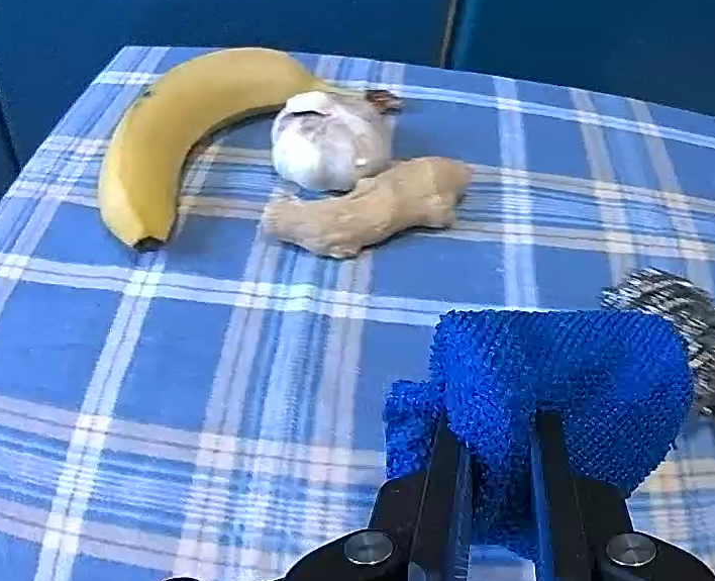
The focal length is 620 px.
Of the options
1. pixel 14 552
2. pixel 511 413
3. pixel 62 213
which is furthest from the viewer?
pixel 62 213

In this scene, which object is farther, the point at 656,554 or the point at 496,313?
the point at 496,313

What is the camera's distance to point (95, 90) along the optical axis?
338 millimetres

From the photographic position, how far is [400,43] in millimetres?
470

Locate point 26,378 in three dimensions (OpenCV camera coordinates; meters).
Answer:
(-0.129, 0.033, 0.213)

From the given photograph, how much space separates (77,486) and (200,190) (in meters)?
0.15

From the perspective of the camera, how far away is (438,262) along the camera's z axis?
0.26m

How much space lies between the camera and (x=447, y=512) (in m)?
0.09

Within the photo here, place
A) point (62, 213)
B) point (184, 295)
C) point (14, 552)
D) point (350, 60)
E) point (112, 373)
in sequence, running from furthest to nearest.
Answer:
point (350, 60) > point (62, 213) > point (184, 295) > point (112, 373) > point (14, 552)

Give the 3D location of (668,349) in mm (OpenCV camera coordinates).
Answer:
(65, 13, 120)

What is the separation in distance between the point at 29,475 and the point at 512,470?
169 millimetres

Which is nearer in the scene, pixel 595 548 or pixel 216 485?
pixel 595 548

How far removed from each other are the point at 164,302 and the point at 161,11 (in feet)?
0.90

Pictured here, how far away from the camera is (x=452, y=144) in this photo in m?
0.30

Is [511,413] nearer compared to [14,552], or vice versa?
[511,413]

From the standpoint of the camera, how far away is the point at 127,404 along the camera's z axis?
210 millimetres

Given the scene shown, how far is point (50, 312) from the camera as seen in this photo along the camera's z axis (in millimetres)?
234

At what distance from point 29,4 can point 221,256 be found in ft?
0.96

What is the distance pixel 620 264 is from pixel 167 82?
0.747 ft

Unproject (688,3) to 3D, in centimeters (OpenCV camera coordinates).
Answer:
(29.1, -26.7, 46.8)

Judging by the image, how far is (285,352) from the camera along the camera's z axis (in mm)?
226

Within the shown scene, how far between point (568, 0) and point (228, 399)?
42.5 cm

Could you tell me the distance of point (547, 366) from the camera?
0.12 metres
